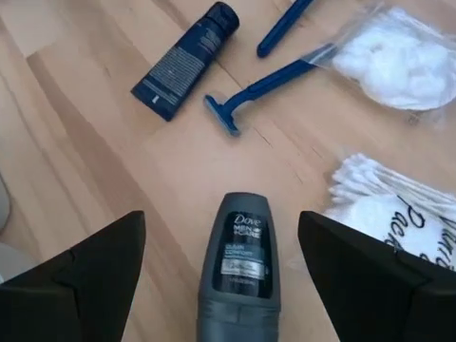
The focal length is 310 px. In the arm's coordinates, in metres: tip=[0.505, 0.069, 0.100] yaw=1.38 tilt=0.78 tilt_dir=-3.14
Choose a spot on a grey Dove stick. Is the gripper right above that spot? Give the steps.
Grey Dove stick: at (237, 258)
Where the gripper would land: (239, 256)
Error right in the picture ≈ -0.001 m
Error up in the picture ≈ -0.001 m
Picture right, in the arm's axes = (cos(yaw), sin(yaw)) = (cos(1.38), sin(1.38)) = (0.190, 0.982)
Picture up, in the arm's axes = (-sin(yaw), cos(yaw)) = (-0.982, 0.190)
Move = error right × picture right + error up × picture up = -0.001 × (0.190, 0.982) + (-0.001) × (-0.982, 0.190) = (0.001, -0.001) m
Target = tip + move = (0.505, 0.069) + (0.001, -0.001) = (0.506, 0.068) m
Length of the move = √(0.001² + (-0.001)²) = 0.001 m
Lined up (within 0.02 m)? 0.001 < 0.02, so yes
